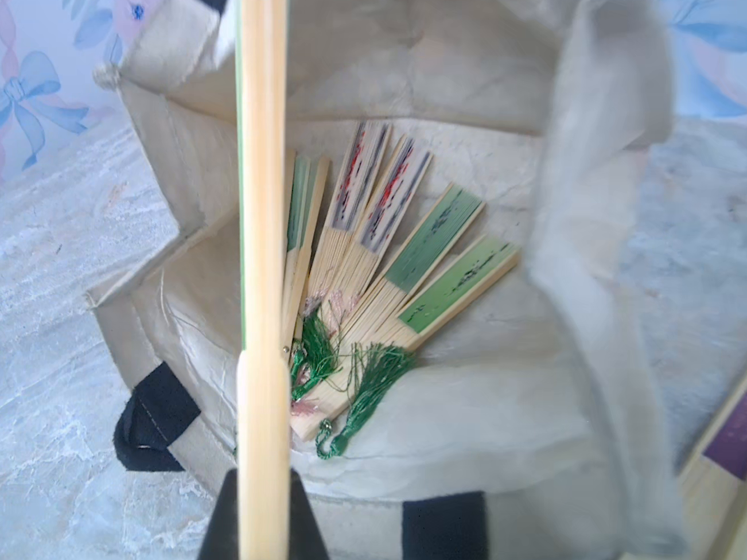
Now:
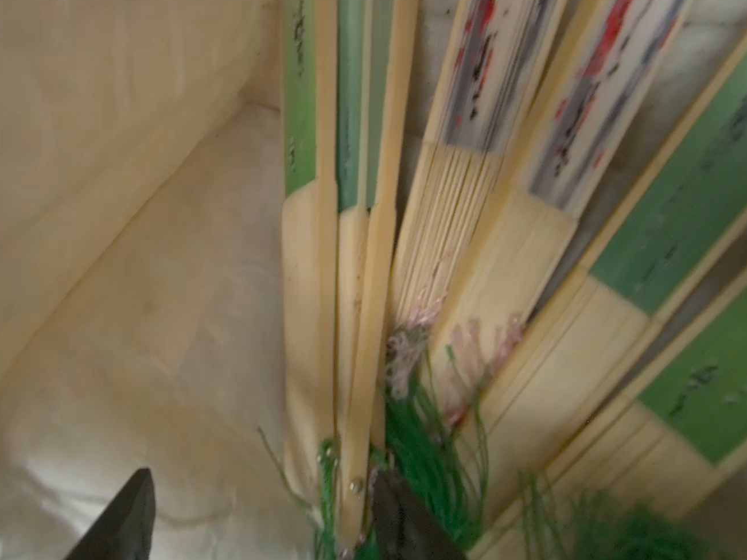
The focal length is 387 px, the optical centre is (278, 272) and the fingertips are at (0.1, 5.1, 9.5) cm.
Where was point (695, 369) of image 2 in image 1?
[417, 306]
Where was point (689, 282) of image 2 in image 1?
[419, 281]
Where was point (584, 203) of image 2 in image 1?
[383, 252]
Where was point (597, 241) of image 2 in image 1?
[387, 265]
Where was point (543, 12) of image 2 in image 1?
[366, 185]
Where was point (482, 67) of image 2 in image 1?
[345, 201]
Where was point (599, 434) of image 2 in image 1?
[389, 325]
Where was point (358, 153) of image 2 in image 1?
[297, 228]
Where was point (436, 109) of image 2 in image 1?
[329, 214]
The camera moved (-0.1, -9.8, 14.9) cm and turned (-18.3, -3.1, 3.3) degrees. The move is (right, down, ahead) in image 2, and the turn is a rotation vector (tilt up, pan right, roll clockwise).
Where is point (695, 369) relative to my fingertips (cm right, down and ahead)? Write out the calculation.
Same point in image 1: (417, 306)
Lens distortion: small
Corrected for the turn = (417, 306) rotated by (18.3, 3.1, -3.3) degrees = (444, 171)
Shift in x = 444 - 695 = -251 px
Pixels from centre = 444 - 278 = 166 px
Depth = (focal length · move right - pixels from centre · move ahead) / shift = (387 · (-0.1) - 166 · 14.9) / (-251) = (-38.7 - 2473.4) / (-251) = -2512.1 / (-251) = 10.0 cm
Right of the camera ≈ 10.9 cm
Down from the camera ≈ 2.4 cm
From the fingertips = (right, down, depth) - fingertips = (10.9, 2.4, 10.0) - (0.1, 5.1, 9.5) = (10.8, -2.7, 0.5) cm
If I closed now, would that point be between the fingertips? no
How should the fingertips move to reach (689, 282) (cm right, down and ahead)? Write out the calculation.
Same point in image 1: (419, 281)
Lens distortion: small
Corrected for the turn = (419, 281) rotated by (18.3, 3.1, -3.3) degrees = (448, 143)
Shift in x = 448 - 689 = -241 px
Pixels from centre = 448 - 278 = 170 px
Depth = (focal length · move right - pixels from centre · move ahead) / shift = (387 · (-0.1) - 170 · 14.9) / (-241) = (-38.7 - 2533) / (-241) = -2571.7 / (-241) = 10.7 cm
Right of the camera = (x - centre x) · depth / focal length = (689 - 278) · 10.7 / 387 = 11.4 cm
Down from the camera = (y - centre y) · depth / focal length = (282 - 272) · 10.7 / 387 = 0.3 cm
From the fingertips = (right, down, depth) - fingertips = (11.4, 0.3, 10.7) - (0.1, 5.1, 9.5) = (11.3, -4.8, 1.2) cm
If I closed now, would that point be between the fingertips? no
